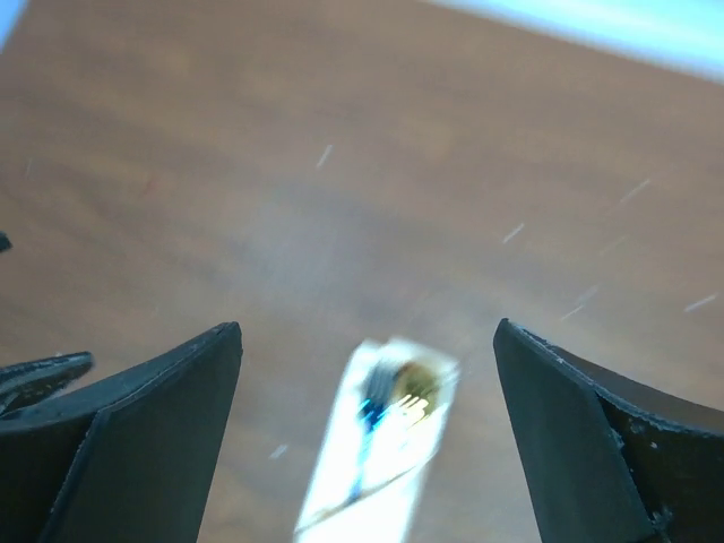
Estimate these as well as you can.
Operator: How far apart are the surface at 574,51 and the case @ 379,453 in real space, point to point?
Robot: 0.404 m
Operator: How much farther from the camera is the surface at 113,355 than the surface at 191,442?
Robot: 0.302 m
Operator: Looking at this photo, what's the depth of the case @ 379,453?
Robot: 0.365 m
Operator: What is the depth value of the surface at 574,51?
Robot: 0.414 m
Operator: Checking: how far is the surface at 336,327 from my camera right now?
Robot: 0.395 m
Operator: How far away from the viewer does the surface at 671,294 sit?
Robot: 0.374 m
Operator: What's the camera's distance to the surface at 362,302?
Robot: 0.397 m
Operator: What's the camera's distance to the surface at 304,71?
Robot: 0.436 m
